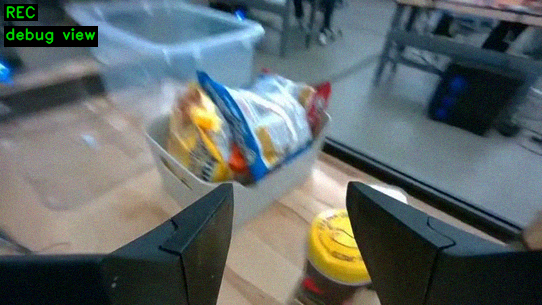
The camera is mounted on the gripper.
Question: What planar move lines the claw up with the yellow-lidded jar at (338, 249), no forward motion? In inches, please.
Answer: right: 1.2, down: 2.3

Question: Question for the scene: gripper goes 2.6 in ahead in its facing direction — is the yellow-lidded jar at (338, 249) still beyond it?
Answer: nope

